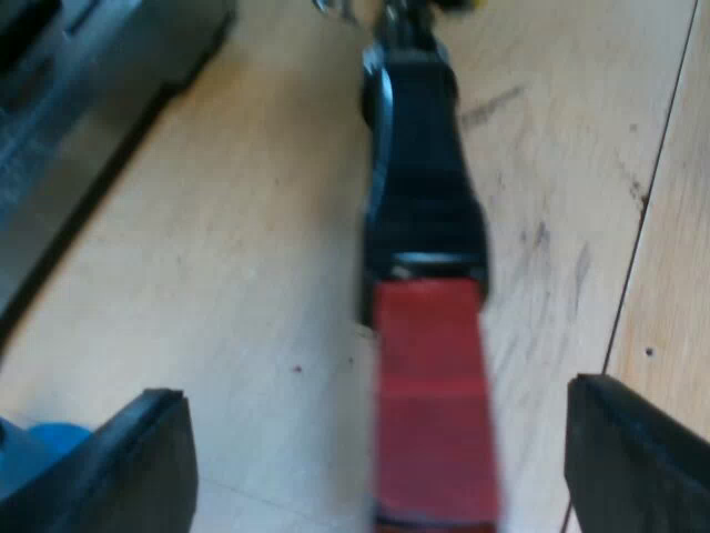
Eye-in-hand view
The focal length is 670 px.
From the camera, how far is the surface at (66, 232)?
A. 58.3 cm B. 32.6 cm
B
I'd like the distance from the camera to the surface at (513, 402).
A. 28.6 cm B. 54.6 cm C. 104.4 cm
A
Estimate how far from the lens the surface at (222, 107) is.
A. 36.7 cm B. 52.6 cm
A
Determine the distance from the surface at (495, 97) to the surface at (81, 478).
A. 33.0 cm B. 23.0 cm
A
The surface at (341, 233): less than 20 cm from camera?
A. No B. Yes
A
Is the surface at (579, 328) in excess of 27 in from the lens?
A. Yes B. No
B
